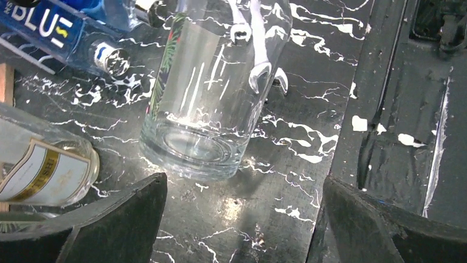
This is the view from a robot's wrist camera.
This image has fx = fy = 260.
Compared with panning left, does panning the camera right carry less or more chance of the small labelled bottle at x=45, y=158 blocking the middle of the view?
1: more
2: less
2
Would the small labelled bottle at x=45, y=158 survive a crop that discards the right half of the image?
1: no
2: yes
2
